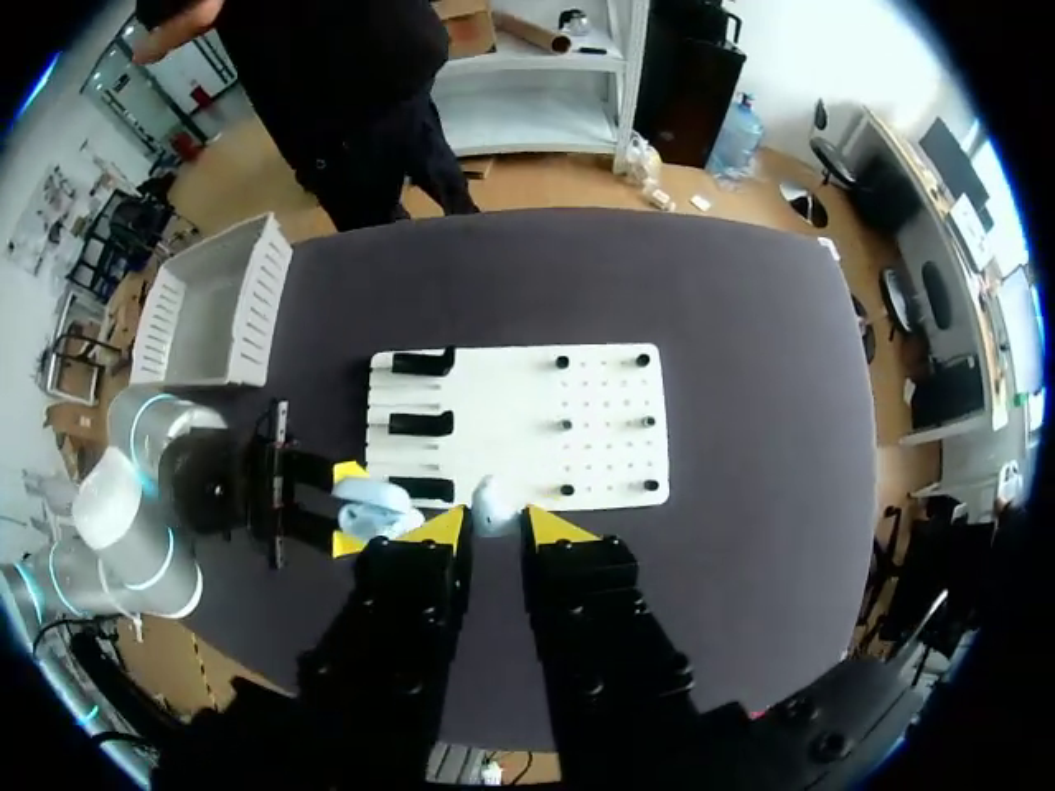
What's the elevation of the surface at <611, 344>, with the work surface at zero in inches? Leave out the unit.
0.0
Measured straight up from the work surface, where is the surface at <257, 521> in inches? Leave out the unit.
5.4
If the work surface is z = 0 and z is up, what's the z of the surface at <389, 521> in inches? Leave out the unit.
5.7
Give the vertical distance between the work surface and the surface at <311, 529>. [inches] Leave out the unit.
5.1
